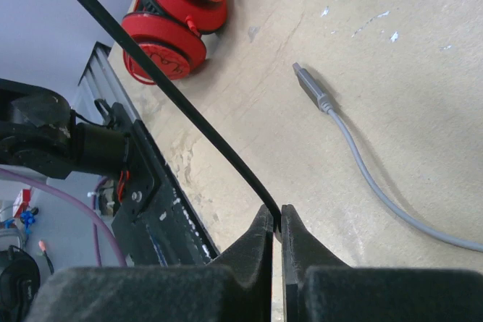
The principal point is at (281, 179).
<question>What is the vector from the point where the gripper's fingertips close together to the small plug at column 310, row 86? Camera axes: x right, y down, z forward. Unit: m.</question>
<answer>(0.024, -0.086, 0.091)</answer>
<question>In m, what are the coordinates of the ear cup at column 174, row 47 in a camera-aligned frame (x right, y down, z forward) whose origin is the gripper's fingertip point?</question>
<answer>(-0.105, -0.146, 0.162)</answer>
